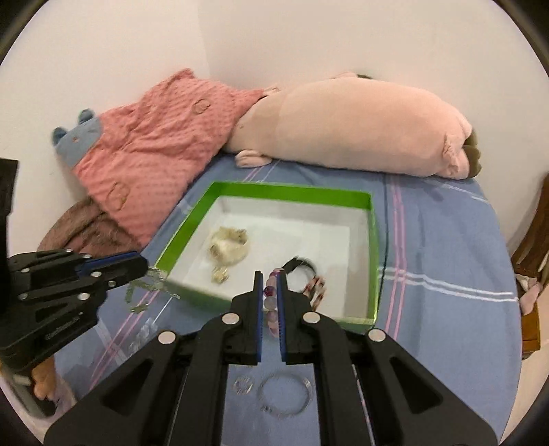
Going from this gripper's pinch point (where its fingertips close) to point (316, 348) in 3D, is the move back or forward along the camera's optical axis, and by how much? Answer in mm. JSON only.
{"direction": "back", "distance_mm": 65}

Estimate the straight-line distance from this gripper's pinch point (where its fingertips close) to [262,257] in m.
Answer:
0.20

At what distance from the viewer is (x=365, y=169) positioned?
0.46 metres

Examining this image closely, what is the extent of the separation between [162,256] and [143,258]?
0.13 metres

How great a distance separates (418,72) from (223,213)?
67.9cm

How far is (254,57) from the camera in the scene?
0.55 metres

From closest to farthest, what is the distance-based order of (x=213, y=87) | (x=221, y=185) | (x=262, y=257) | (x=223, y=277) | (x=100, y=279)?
(x=100, y=279)
(x=223, y=277)
(x=262, y=257)
(x=221, y=185)
(x=213, y=87)

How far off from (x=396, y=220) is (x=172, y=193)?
46.4 cm

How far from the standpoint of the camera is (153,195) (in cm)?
38.3

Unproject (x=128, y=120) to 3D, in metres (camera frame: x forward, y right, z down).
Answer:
(0.394, -0.359, -0.260)

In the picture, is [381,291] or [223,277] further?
[223,277]

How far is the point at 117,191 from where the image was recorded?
12.78 inches

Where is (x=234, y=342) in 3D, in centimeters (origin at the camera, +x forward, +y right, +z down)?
(6.8, -1.3, 4.4)

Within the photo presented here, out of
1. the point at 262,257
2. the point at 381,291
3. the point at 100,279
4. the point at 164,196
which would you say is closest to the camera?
the point at 100,279

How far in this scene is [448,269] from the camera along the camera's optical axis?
0.839ft

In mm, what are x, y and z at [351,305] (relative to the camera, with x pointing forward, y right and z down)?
(252, 107, 109)

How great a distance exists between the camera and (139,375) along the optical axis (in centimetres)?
4.6

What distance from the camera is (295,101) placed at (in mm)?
456

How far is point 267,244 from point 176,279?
15.8 centimetres

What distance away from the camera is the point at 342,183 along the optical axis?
44.0 centimetres

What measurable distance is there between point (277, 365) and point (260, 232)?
0.22 m

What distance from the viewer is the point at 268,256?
0.33 m

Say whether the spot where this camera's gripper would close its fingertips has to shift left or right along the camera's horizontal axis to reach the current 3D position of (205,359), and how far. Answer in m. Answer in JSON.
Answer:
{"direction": "left", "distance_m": 0.022}

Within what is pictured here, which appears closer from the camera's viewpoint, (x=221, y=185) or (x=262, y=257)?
(x=262, y=257)

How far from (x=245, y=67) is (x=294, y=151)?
411mm

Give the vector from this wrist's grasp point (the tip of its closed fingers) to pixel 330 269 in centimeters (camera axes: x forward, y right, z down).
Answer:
(17.1, 8.7, 3.1)
